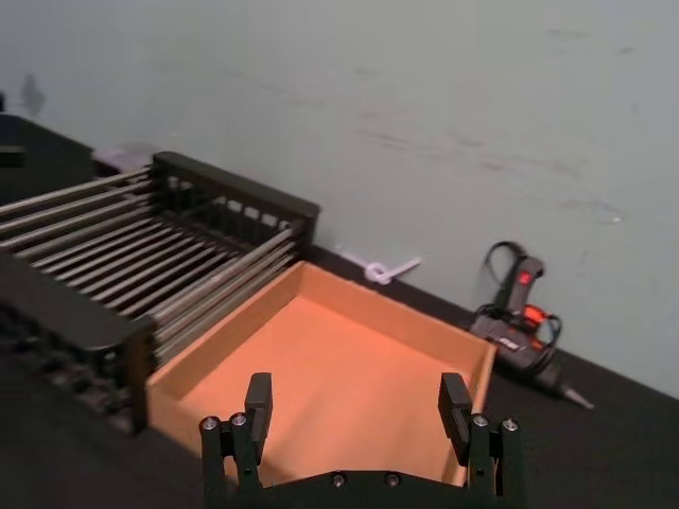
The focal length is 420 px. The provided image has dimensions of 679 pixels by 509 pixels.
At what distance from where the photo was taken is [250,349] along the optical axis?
14.27 inches

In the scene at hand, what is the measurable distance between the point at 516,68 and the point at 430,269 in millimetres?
219

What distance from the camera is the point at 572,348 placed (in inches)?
16.98

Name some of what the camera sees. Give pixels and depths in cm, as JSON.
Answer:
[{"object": "brown box", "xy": [318, 360], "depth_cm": 36.7}]

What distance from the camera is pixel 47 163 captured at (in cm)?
61.7

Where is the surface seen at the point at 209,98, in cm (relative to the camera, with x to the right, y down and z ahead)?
(-17.3, -21.3, 54.3)

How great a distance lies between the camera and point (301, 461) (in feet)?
0.924

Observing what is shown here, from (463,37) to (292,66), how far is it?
0.191 m

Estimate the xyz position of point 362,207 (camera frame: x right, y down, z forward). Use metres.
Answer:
(0.024, -0.063, 0.490)

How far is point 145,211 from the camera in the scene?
0.483 m

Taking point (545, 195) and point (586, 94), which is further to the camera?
point (545, 195)

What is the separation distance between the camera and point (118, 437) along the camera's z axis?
0.271m

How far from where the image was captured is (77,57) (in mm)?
640

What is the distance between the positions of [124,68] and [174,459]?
0.565 metres

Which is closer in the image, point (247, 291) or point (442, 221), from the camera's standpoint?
point (247, 291)

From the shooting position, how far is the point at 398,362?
1.254 feet

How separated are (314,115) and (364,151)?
0.074 m

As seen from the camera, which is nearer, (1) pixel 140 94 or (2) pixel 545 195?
(2) pixel 545 195
